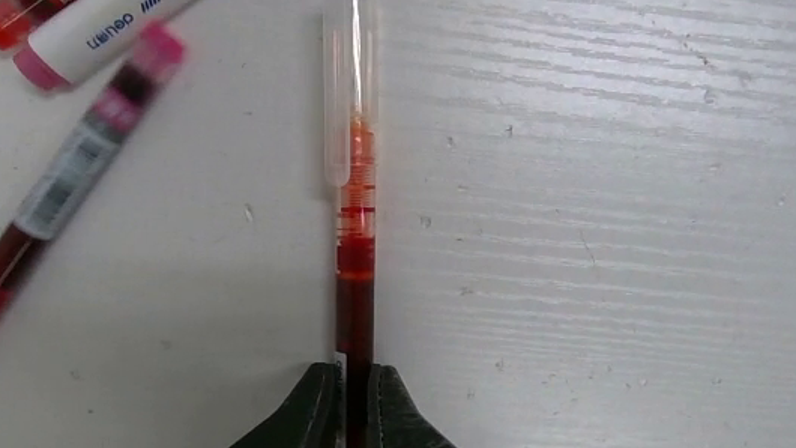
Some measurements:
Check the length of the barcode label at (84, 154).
0.030 metres

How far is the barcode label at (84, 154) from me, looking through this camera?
0.141 metres

